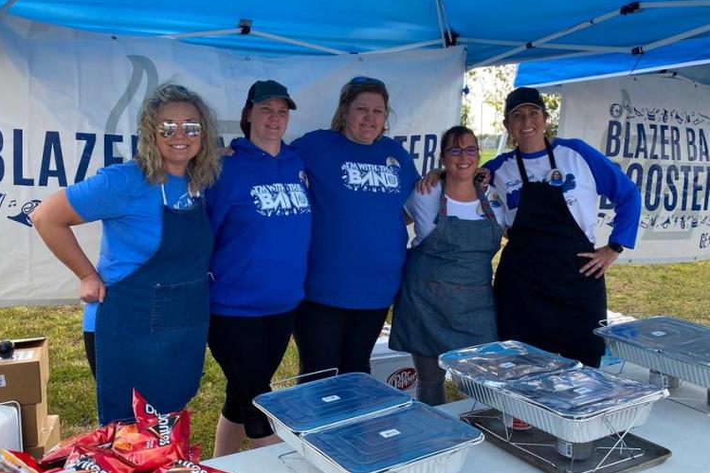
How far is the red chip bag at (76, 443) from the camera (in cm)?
110.7
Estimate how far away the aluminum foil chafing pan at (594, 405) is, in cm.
137.1
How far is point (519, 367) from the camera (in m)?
1.626
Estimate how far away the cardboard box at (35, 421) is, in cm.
239.1
